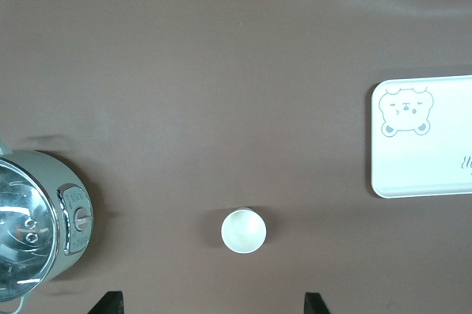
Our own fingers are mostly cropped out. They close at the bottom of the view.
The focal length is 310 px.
(1) In the left-right direction, how far is the cup seen at <243, 228> from the fingers? Give it in cm.
Solution: Right by 2.9 centimeters
(2) How far is the cup seen at <243, 228> beyond where the jaws currently end, along the gripper axis? Give it in cm.
Solution: 39.7 centimeters
